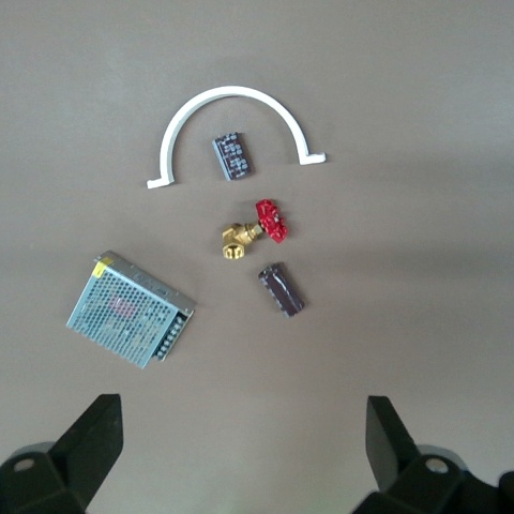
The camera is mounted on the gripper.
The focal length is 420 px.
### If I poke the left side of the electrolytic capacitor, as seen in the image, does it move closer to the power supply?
No.

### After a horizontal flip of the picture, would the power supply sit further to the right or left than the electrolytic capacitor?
Right.

